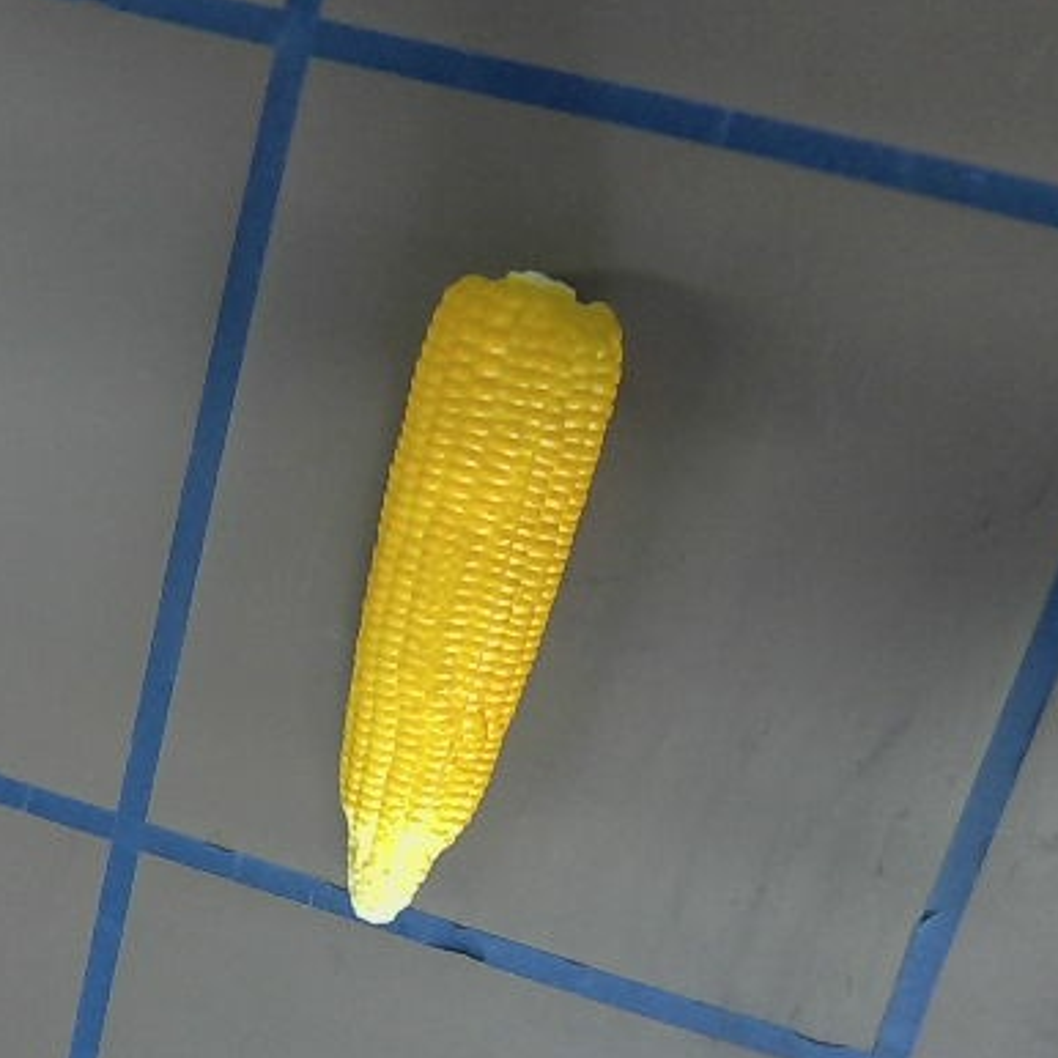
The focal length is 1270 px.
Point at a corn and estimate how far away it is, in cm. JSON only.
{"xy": [522, 360], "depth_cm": 30.4}
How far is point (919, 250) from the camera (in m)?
0.322
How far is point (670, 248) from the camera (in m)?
0.334
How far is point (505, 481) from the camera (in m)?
0.311
